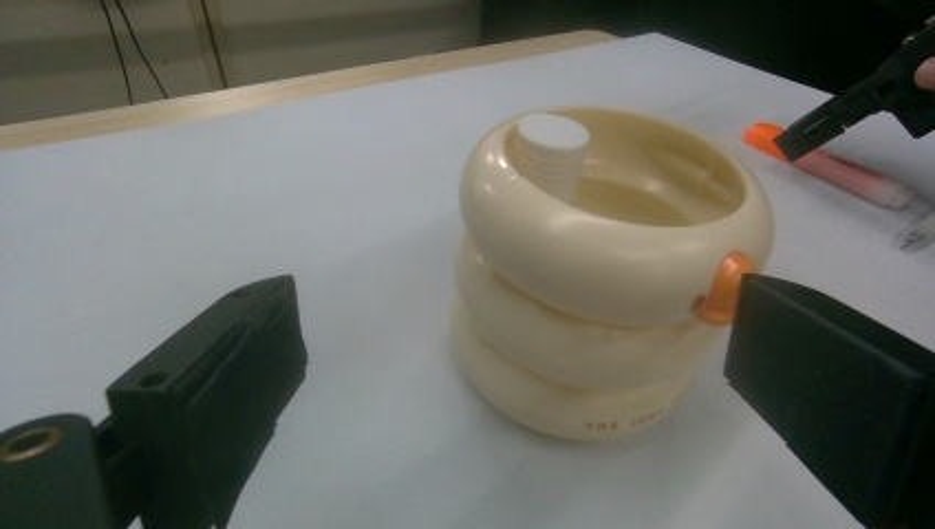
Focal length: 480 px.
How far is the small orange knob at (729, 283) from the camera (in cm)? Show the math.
Physical span ≈ 2.0 cm
Edges: (710, 322), (743, 257)
Span in the image = √((743 - 710)² + (322 - 257)²) = 73 px
Depth = focal length × physical span / span in the image = 480 × 2.0 / 73 = 13.2 cm
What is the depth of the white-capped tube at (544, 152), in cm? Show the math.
Physical span ≈ 2.7 cm
Edges: (508, 141), (582, 164)
Span in the image = √((582 - 508)² + (164 - 141)²) = 77 px
Depth = focal length × physical span / span in the image = 480 × 2.7 / 77 = 16.8 cm
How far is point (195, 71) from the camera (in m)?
1.296
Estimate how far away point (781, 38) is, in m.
0.701
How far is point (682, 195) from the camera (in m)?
0.189
